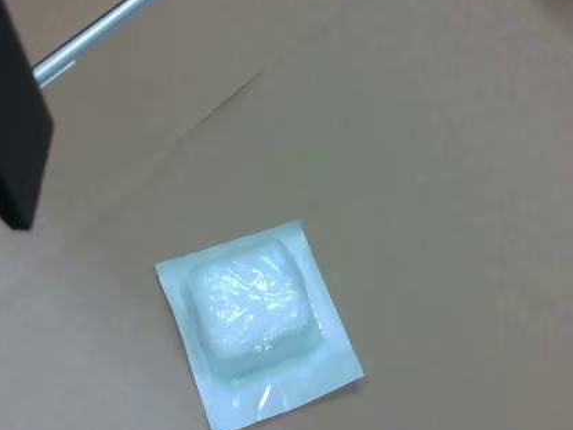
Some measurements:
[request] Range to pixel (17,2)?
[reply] 0.463 m
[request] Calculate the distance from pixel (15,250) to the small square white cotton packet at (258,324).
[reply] 0.125 m
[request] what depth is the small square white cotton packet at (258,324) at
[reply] 0.373 m
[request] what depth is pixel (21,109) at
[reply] 0.109 m
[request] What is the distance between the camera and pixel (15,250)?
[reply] 0.410 m
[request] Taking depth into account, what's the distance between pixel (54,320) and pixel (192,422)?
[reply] 0.080 m
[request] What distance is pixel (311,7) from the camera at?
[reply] 0.472 m
